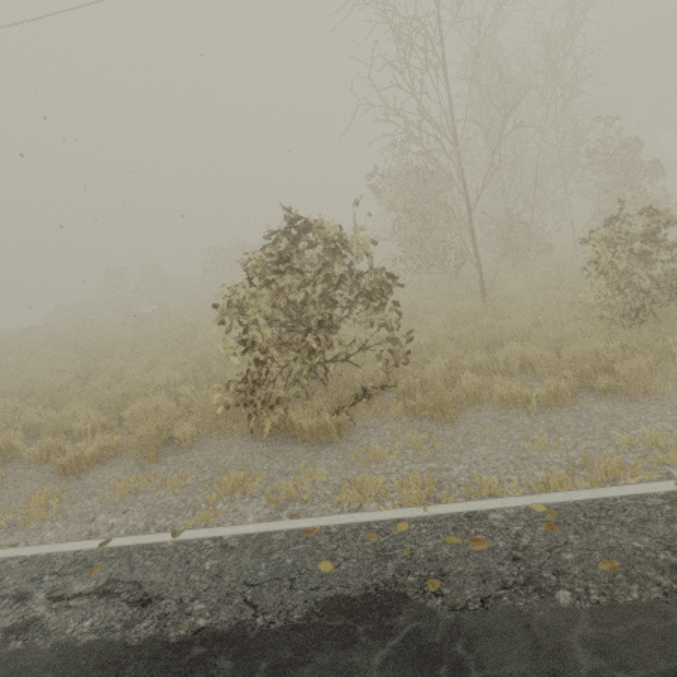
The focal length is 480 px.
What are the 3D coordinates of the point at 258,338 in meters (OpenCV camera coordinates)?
(-1.10, -0.02, 6.59)

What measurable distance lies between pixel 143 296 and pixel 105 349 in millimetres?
18583

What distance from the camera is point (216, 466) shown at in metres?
6.77

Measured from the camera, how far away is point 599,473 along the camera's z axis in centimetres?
506

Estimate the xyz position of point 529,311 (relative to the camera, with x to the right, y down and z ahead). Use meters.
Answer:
(4.34, -0.67, 11.18)

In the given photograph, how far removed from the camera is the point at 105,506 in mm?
6220

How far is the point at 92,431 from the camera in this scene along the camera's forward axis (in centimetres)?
877

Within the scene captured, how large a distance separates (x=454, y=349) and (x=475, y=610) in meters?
5.54

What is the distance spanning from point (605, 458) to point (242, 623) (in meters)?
3.96

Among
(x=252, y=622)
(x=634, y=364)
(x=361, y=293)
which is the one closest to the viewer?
(x=252, y=622)

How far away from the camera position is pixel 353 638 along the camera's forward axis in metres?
3.48

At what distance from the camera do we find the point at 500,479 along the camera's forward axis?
17.4 feet

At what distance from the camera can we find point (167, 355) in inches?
522

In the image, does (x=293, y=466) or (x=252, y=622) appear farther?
(x=293, y=466)

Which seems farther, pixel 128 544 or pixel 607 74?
pixel 607 74

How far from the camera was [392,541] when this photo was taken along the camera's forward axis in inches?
174

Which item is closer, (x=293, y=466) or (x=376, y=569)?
(x=376, y=569)

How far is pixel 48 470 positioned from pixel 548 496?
710cm

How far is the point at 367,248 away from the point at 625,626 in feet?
16.7

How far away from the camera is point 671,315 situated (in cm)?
888

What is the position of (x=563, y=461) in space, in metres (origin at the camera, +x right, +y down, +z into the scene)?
(2.41, 1.29, 5.48)

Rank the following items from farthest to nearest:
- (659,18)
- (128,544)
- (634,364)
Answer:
(659,18) → (634,364) → (128,544)
